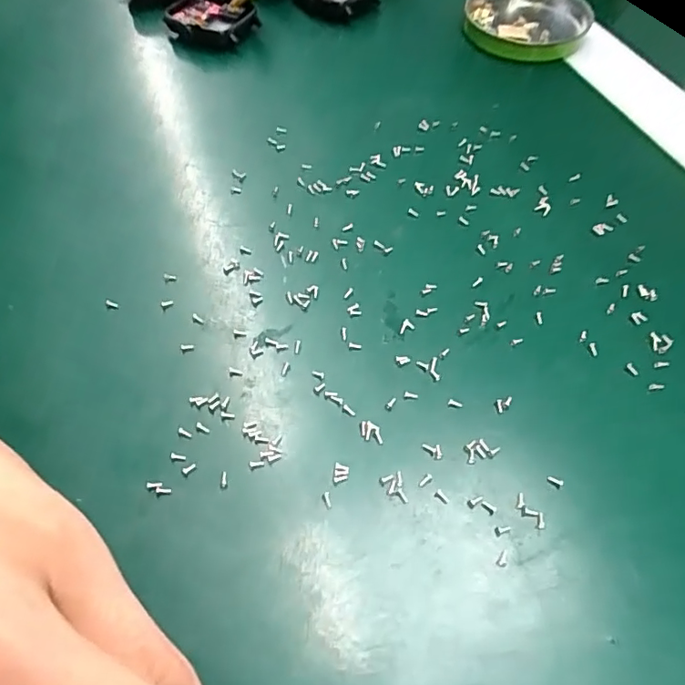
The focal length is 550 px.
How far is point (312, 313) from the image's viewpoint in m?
0.203

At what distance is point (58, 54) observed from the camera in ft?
1.583

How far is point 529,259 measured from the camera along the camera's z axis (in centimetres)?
21.4

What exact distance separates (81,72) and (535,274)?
451mm

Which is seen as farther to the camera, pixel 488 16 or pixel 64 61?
pixel 64 61

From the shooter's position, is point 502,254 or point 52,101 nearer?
point 502,254

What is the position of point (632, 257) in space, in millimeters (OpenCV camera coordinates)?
(112, -33, 218)

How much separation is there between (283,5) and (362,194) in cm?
16.3

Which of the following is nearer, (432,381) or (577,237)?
(432,381)

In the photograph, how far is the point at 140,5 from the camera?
311mm

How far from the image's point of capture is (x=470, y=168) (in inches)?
9.55

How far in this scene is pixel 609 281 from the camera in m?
0.210

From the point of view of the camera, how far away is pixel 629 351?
192 millimetres

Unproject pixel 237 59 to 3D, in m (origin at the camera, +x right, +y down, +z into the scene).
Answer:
(-0.057, -0.153, 0.300)

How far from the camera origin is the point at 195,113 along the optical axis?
14.29 inches

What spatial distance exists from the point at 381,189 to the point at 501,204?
51 mm

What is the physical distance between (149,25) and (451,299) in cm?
25.1

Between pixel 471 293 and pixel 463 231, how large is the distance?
3.1 centimetres

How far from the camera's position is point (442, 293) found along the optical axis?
0.206 meters

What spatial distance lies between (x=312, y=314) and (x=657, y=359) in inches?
4.69

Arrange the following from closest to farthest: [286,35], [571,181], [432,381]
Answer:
[432,381] < [571,181] < [286,35]

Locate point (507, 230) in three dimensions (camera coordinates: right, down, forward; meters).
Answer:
(0.066, -0.045, 0.224)

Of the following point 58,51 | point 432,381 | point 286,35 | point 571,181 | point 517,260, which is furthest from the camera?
point 58,51
